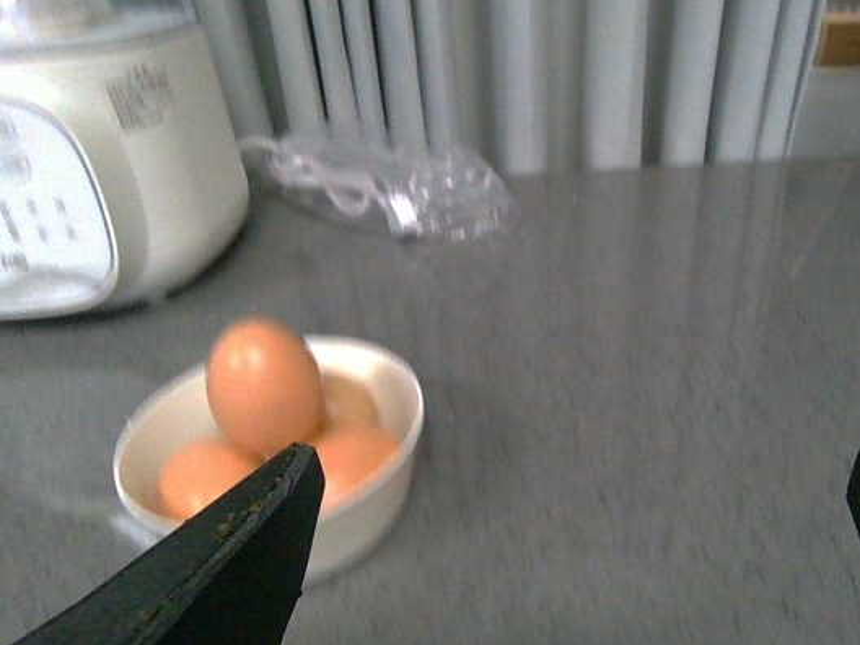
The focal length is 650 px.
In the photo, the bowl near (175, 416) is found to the left of the gripper.
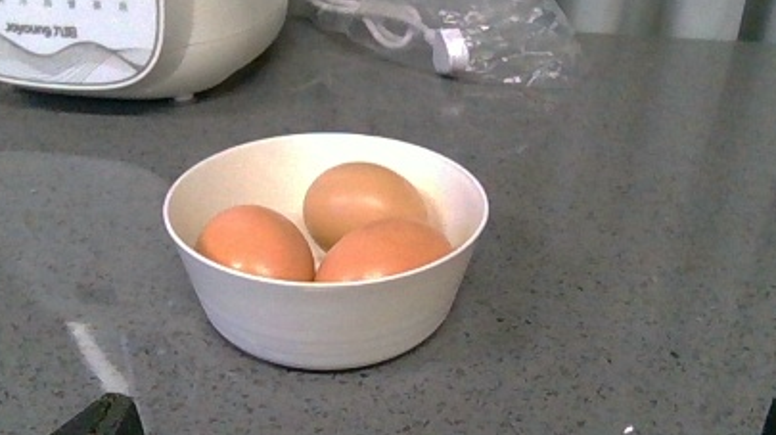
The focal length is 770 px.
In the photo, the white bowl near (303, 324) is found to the left of the gripper.
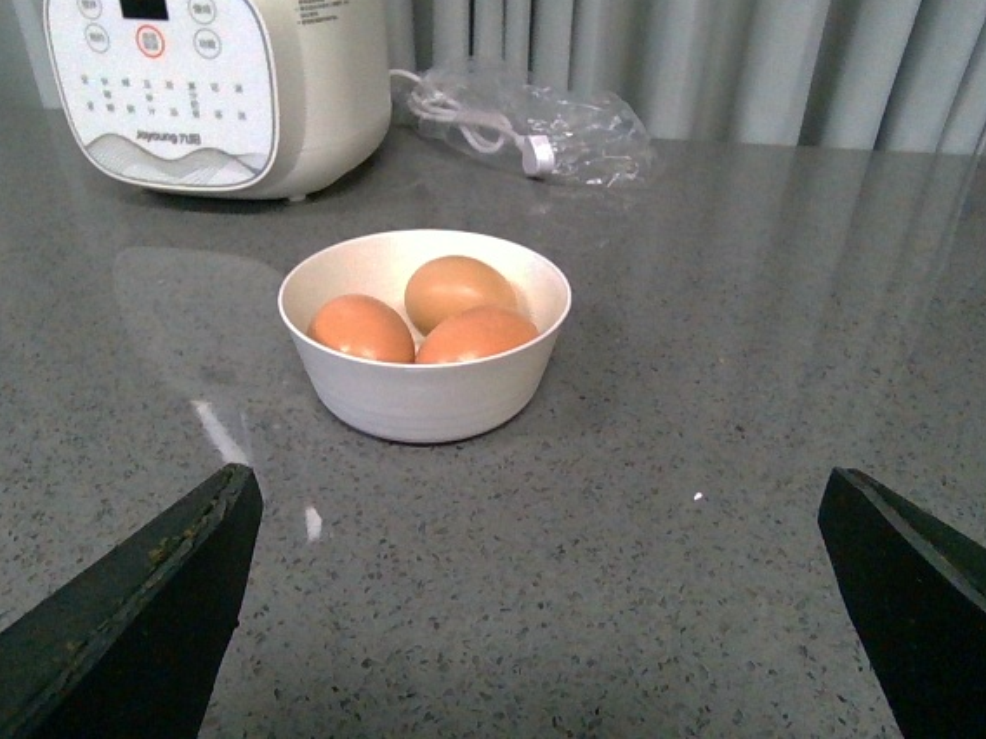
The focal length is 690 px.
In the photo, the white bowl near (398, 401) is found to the left of the gripper.
